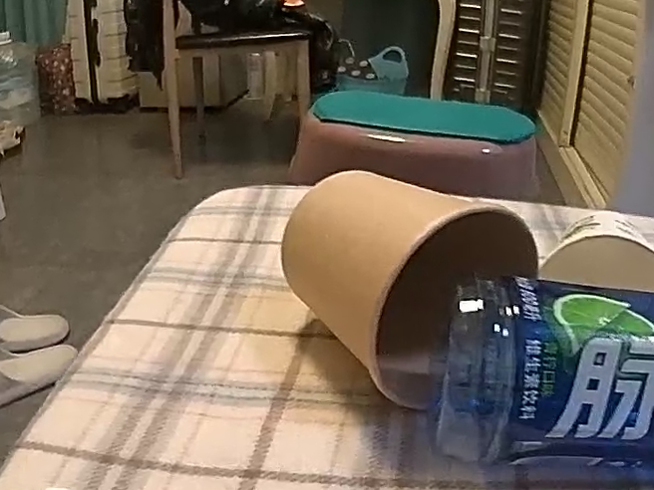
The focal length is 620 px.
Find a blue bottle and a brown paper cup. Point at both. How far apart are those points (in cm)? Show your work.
Blue bottle: pixel (550, 367), depth ≈ 18.9 cm
Brown paper cup: pixel (378, 256), depth ≈ 22.1 cm
Difference across the image ≈ 6.6 cm
Depth difference = 22.1 − 18.9 = 3.2 cm
Distance = √(difference across the image² + depth difference²) = √(6.6² + 3.2²) = 7.3 cm
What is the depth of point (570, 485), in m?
0.218
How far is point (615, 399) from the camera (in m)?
0.189
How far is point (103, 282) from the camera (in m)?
1.328
